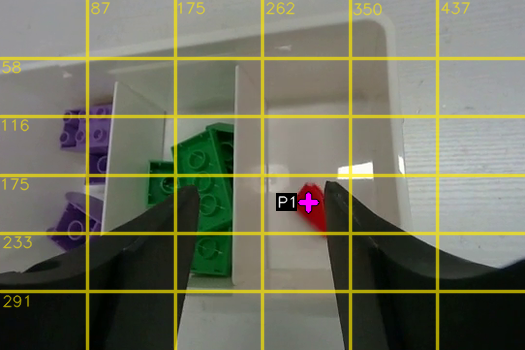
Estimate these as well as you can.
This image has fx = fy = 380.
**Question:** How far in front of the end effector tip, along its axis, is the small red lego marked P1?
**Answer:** 2.1 in

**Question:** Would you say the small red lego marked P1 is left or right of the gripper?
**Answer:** Right

